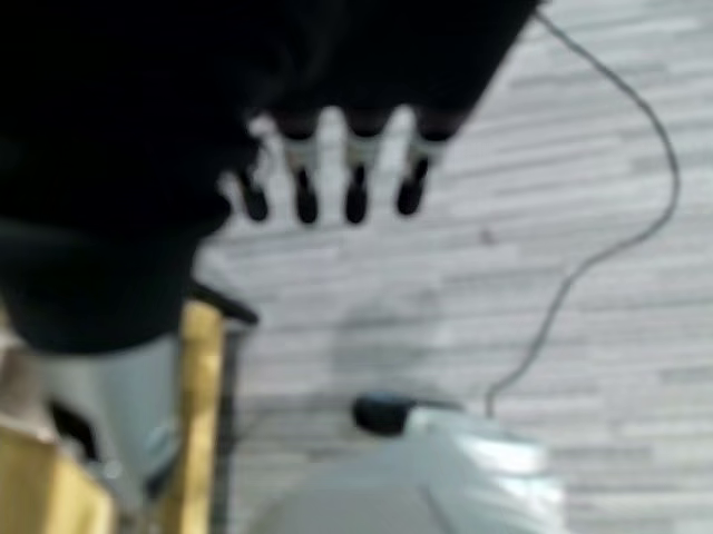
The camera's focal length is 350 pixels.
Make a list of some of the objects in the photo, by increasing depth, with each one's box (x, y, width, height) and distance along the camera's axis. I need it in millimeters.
1. black plastic object: [49, 399, 50, 62]; 117 mm
2. black plastic object: [397, 159, 32, 57]; 155 mm
3. black plastic object: [295, 169, 24, 56]; 167 mm
4. black plastic object: [345, 166, 24, 59]; 168 mm
5. black plastic object: [352, 392, 110, 45]; 578 mm
6. black plastic object: [191, 280, 69, 46]; 611 mm

